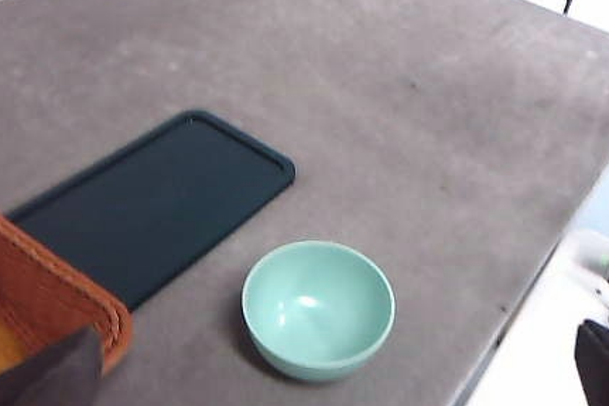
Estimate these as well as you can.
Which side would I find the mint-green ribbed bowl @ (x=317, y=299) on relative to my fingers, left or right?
Left

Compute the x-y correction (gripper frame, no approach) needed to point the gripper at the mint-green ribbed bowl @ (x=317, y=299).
2.2cm to the left; 21.4cm down

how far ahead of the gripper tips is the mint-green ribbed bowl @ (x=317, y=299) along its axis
38.2cm

